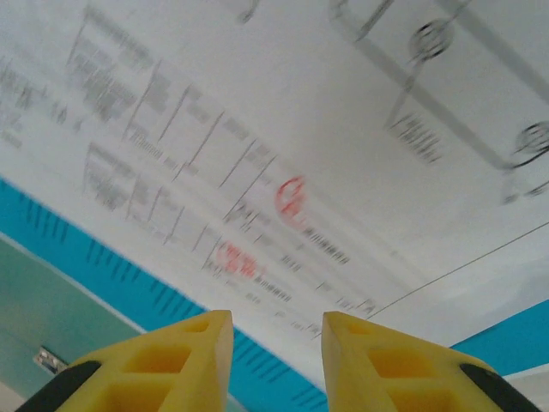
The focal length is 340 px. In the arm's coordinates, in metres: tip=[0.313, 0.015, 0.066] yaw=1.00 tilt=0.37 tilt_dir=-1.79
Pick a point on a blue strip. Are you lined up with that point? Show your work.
Blue strip: at (266, 385)
Going straight down, the gripper lands at: (320, 224)
Offset right in the image ~ -0.025 m
Offset up in the image ~ -0.140 m
Image right, in the arm's axes = (cos(yaw), sin(yaw)) = (cos(1.00), sin(1.00)) = (0.540, 0.841)
Image up, in the arm's axes = (-sin(yaw), cos(yaw)) = (-0.841, 0.540)
Move = offset right * image right + offset up * image up = -0.025 * (0.540, 0.841) + (-0.140) * (-0.841, 0.540) = (0.104, -0.097) m
Goal = tip + move = (0.313, 0.015) + (0.104, -0.097) = (0.417, -0.082) m
Distance to move = sqrt(0.104**2 + (-0.097)**2) = 0.142 m
Lined up (within 0.02 m)? 0.142 >= 0.02, so no
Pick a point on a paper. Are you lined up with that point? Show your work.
Paper: at (310, 159)
Going straight down, the gripper lands at: (320, 224)
Offset right in the image ~ -0.006 m
Offset up in the image ~ 0.027 m
Image right, in the arm's axes = (cos(yaw), sin(yaw)) = (cos(1.00), sin(1.00)) = (0.540, 0.841)
Image up, in the arm's axes = (-sin(yaw), cos(yaw)) = (-0.841, 0.540)
Move = offset right * image right + offset up * image up = -0.006 * (0.540, 0.841) + 0.027 * (-0.841, 0.540) = (-0.026, 0.010) m
Goal = tip + move = (0.313, 0.015) + (-0.026, 0.010) = (0.287, 0.025) m
Distance to move = sqrt((-0.026)**2 + 0.010**2) = 0.028 m
Lined up (within 0.02 m)? 0.028 >= 0.02, so no
